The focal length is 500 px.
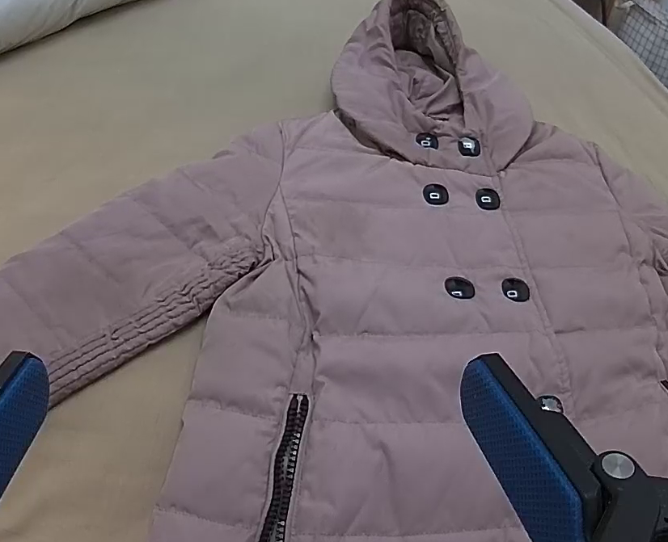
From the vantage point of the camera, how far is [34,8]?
0.66m

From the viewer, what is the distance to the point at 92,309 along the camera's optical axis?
1.284ft

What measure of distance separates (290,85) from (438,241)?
349 mm

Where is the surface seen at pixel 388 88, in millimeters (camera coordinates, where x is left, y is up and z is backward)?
(-73, 227, -598)

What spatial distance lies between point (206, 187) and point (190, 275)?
12.1 centimetres

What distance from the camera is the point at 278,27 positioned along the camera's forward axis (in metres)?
0.80

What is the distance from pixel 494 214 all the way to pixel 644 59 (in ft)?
6.37

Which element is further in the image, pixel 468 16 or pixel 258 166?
pixel 468 16

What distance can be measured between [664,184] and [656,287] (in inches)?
9.52

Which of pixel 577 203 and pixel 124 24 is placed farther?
pixel 124 24

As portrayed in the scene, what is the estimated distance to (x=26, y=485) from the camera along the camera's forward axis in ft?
0.96

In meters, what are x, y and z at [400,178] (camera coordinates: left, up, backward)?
(-0.073, 0.099, -0.531)

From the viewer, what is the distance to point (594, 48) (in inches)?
34.04

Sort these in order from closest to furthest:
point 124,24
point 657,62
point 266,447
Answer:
point 266,447 → point 124,24 → point 657,62

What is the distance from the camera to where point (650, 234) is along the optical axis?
19.40 inches

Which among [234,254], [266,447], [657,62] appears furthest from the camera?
[657,62]

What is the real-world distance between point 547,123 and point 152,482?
2.165 feet

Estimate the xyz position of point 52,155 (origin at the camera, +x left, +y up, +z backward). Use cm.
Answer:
(35.1, 14.1, -54.4)

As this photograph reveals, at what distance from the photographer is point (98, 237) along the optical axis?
0.44 metres

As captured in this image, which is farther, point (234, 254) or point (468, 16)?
point (468, 16)

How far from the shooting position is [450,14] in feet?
2.16

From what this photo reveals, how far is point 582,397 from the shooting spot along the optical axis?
0.36 m

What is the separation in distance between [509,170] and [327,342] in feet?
1.03
